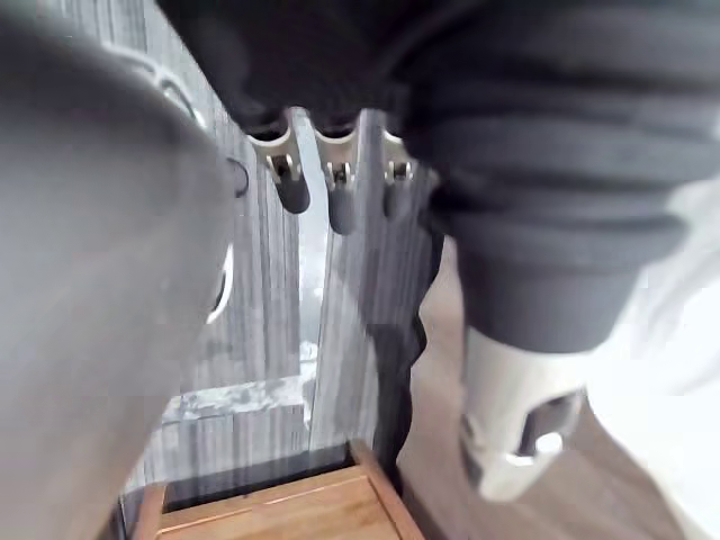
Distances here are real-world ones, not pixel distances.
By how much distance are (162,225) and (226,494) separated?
0.67m

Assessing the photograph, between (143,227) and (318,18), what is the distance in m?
0.10

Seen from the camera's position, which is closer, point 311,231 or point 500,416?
point 500,416

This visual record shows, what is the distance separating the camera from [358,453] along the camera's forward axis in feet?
2.21

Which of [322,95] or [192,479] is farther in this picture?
[192,479]

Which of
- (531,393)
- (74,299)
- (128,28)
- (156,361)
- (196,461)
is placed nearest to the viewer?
(531,393)

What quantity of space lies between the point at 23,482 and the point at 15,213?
0.06m

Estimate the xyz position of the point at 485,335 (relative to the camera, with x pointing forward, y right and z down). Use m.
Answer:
(0.065, 0.022, 0.011)

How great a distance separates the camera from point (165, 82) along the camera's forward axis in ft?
1.48

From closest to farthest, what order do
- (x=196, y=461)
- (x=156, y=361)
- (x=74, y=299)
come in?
1. (x=74, y=299)
2. (x=156, y=361)
3. (x=196, y=461)

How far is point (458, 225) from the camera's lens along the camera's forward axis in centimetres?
6.2

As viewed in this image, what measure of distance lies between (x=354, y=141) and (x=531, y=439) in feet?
0.39

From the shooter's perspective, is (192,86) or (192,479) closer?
(192,86)

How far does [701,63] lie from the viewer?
0.04 meters

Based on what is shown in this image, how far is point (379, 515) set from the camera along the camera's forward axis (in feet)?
1.74

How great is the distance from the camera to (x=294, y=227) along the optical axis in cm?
57.0

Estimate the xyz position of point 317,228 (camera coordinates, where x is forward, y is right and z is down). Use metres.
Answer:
(0.585, -0.090, -0.090)

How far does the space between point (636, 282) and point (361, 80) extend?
0.215ft

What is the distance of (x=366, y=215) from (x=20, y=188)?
1.780ft

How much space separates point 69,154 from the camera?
0.10m

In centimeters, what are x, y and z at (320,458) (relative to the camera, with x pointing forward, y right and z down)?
(69.0, -10.1, 36.0)

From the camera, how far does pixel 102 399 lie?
0.313ft

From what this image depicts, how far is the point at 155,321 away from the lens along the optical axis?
13.0 cm
